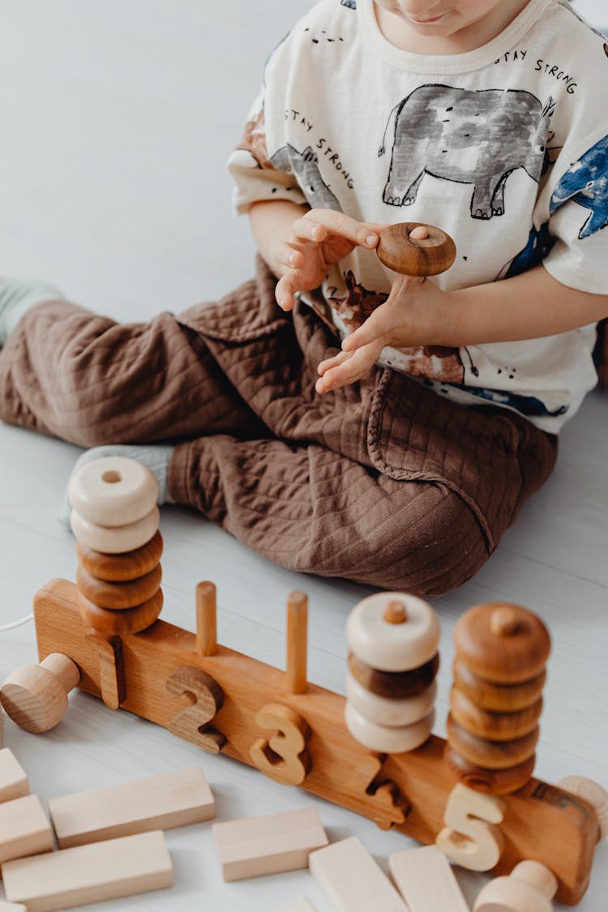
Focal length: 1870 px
Work out how far the wooden block at pixel (132, 808) is from the camera's viewpoint. In m, please.
=> about 1.119 meters
What's the range from the camera to the brown wooden ring at pixel (503, 642) in m?
=> about 0.988 meters
Compute the depth of the wooden peg at pixel (297, 642) in camera coordinates. In m, please.
=> about 1.088 meters
If I'm looking through this camera, how far away is the surface at (88, 693) in m?
=> about 1.218 meters
Camera-to-surface at (404, 241) range in m?
=> about 1.118 meters
Distance of the wooden block at pixel (132, 808) relative to the surface at (241, 361) in m?
=> about 0.396 meters
